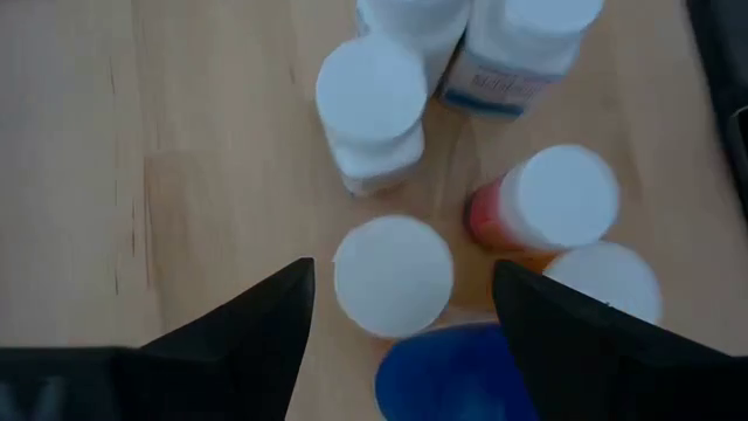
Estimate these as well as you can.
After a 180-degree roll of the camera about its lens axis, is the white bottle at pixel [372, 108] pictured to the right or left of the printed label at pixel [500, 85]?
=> right
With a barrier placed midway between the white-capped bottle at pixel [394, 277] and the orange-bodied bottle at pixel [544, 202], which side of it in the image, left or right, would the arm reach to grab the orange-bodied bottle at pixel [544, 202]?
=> right
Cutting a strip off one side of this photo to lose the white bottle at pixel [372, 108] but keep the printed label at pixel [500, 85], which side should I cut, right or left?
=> left
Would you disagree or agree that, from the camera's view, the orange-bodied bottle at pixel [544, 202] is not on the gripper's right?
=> disagree
